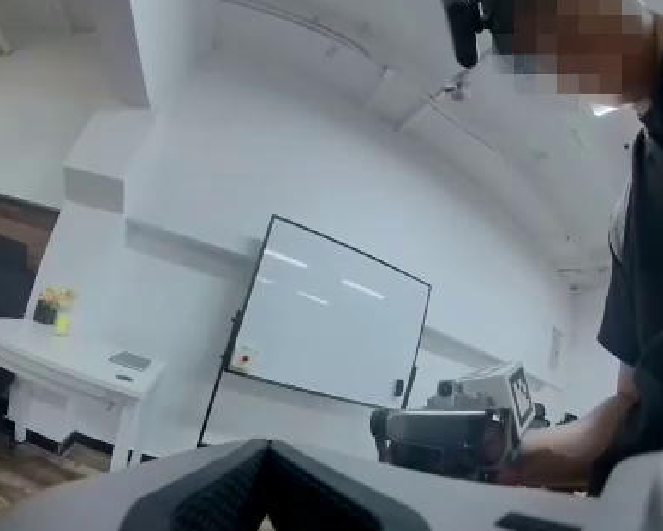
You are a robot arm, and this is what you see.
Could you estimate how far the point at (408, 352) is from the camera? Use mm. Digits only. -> 1691
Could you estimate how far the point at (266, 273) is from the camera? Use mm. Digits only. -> 1351
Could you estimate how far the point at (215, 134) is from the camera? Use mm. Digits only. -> 1564
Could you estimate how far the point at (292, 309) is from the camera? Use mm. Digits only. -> 1375
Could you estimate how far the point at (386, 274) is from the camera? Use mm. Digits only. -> 1720
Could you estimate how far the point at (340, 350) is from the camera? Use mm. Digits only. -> 1458
